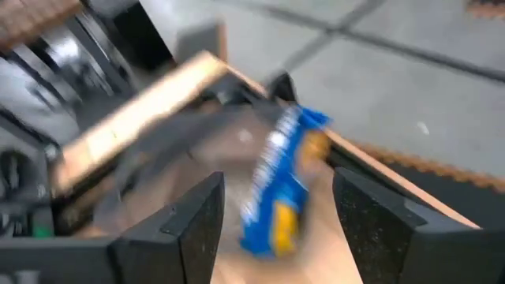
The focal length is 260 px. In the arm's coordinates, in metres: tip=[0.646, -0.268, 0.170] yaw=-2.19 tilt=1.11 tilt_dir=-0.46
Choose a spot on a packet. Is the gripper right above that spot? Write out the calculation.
Packet: pixel (274, 200)
Where the gripper would land: (318, 281)
Offset right in the image ≈ -0.013 m
Offset up in the image ≈ 0.023 m
Image right, in the arm's axes = (cos(yaw), sin(yaw)) = (cos(-2.19), sin(-2.19)) = (-0.580, -0.814)
Image up, in the arm's axes = (-sin(yaw), cos(yaw)) = (0.814, -0.580)
Move = offset right × image right + offset up × image up = -0.013 × (-0.580, -0.814) + 0.023 × (0.814, -0.580) = (0.026, -0.003) m
Target = tip + move = (0.646, -0.268) + (0.026, -0.003) = (0.672, -0.271) m
Length of the move = √(0.026² + (-0.003)²) = 0.026 m
Lined up (within 0.02 m)? 0.026 ≥ 0.02, so no
